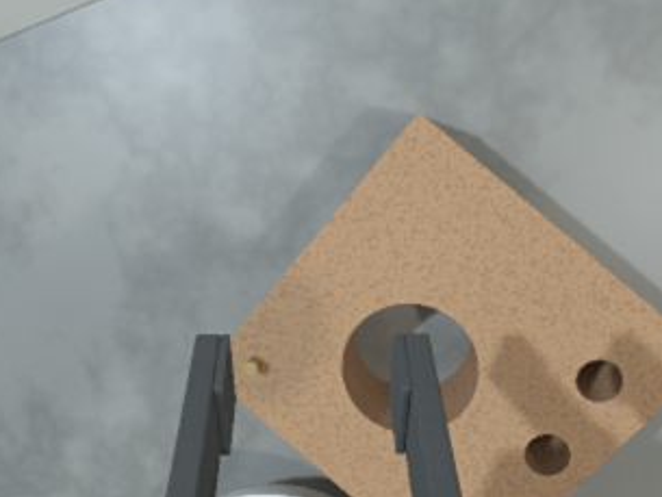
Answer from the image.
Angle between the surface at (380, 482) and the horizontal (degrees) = 0
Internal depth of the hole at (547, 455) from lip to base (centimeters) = 3
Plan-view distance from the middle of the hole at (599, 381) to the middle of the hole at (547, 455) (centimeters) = 4
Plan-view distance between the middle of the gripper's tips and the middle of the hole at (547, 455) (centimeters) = 10
